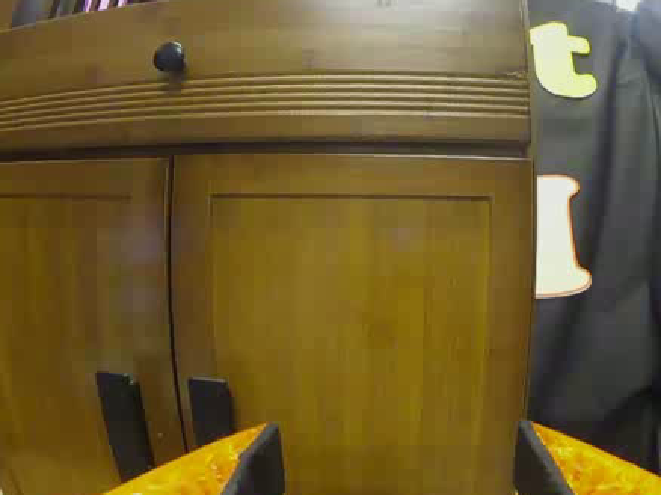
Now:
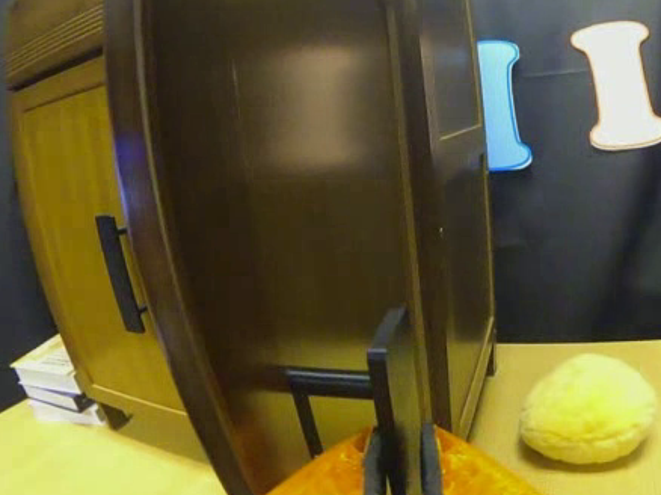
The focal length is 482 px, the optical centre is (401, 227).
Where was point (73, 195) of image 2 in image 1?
[38, 326]
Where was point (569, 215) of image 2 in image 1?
hidden
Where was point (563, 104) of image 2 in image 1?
hidden
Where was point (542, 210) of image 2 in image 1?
hidden
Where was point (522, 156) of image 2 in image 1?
hidden
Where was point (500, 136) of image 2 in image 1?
hidden
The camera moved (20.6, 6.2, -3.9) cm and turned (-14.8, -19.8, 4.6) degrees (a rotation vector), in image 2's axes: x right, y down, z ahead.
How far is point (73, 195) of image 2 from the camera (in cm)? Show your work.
Match in image 1: (38, 326)
Lens distortion: too large to triangulate
Depth by eye ≈ 47.6 cm
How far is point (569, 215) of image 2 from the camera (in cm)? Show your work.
Match in image 1: hidden, so can't triangulate
Depth by eye ≈ 96.5 cm
